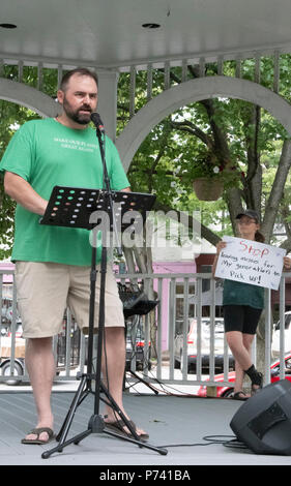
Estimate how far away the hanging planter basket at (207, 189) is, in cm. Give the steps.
Edge pixels: (193, 189), (223, 189)
Physical size across the line of sight ≈ 32.6 cm
Size in pixels = 223 − 193 = 30 px
Focal length ≈ 730 px
Distance = focal length × physical size / size in pixels = 730 × 32.6 / 30 = 793.3 cm
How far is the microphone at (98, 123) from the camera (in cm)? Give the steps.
Edge pixels: (93, 112), (101, 133)
Physical size across the line of sight ≈ 10.1 cm
Size in pixels = √((101 − 93)² + (133 − 112)²) = 22 px
Distance = focal length × physical size / size in pixels = 730 × 10.1 / 22 = 335.1 cm
